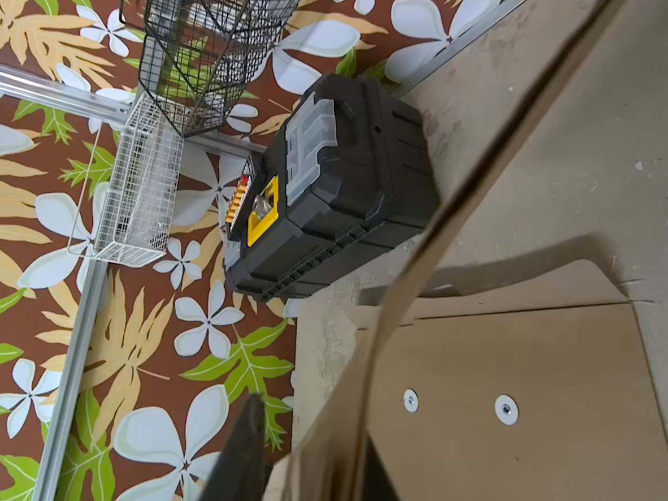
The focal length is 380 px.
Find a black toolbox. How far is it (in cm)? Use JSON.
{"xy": [336, 194], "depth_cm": 43.9}
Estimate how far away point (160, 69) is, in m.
0.643
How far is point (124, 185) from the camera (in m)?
0.752
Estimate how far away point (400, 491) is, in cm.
6.5
